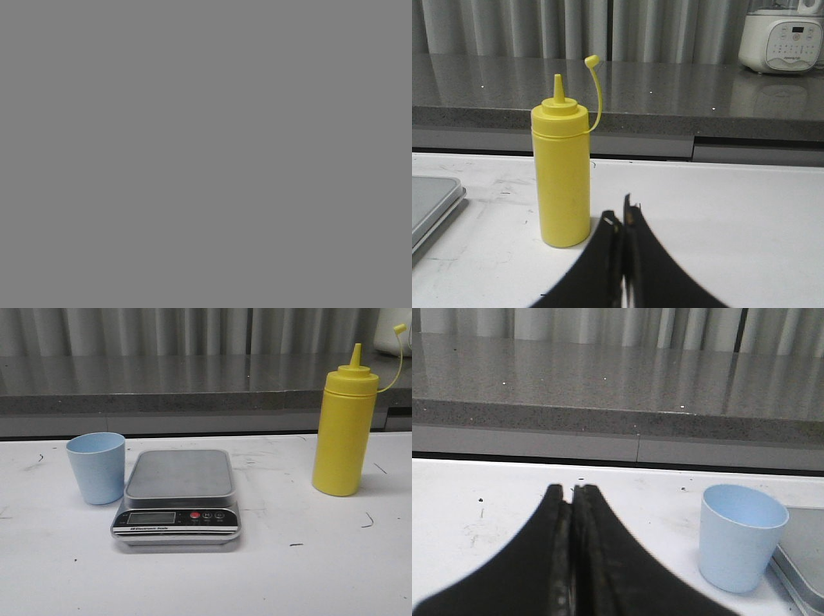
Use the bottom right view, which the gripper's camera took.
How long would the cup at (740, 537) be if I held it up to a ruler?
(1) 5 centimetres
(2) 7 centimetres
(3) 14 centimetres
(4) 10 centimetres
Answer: 4
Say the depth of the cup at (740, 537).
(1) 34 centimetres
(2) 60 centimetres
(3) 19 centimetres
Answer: 1
